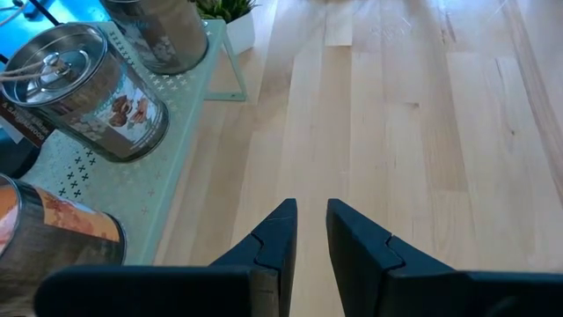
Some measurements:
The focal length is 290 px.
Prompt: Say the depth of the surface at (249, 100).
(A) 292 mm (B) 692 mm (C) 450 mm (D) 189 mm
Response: (C) 450 mm

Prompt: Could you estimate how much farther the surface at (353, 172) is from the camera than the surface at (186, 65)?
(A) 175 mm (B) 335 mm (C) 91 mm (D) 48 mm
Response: (C) 91 mm

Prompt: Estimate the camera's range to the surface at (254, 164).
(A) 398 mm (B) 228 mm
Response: (A) 398 mm

